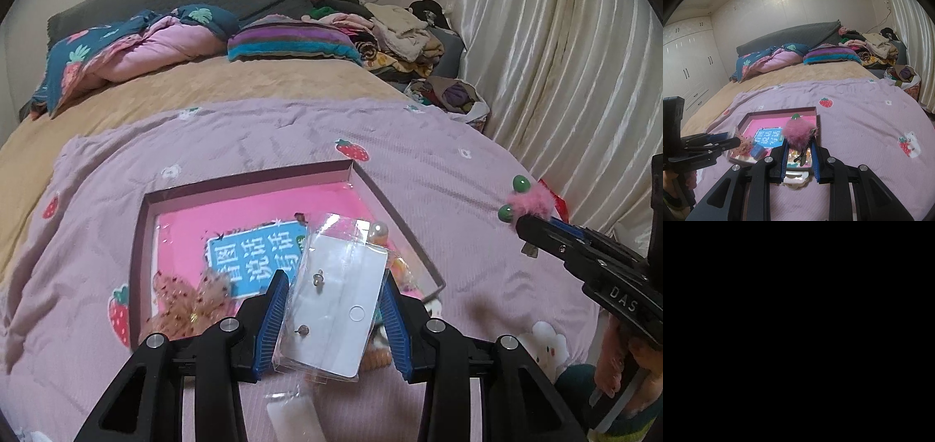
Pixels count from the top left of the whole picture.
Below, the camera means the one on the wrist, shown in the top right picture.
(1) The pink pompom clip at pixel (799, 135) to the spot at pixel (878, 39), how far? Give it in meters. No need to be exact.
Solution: approx 1.87 m
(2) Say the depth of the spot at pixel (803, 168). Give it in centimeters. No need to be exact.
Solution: Close to 21 cm.
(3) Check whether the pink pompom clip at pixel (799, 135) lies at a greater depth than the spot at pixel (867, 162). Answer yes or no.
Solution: No
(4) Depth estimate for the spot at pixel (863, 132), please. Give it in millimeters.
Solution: I'd say 273 mm.
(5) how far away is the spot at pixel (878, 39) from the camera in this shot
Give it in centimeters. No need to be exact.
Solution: Roughly 102 cm.
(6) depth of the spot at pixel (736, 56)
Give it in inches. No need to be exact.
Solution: Somewhere near 81 in.
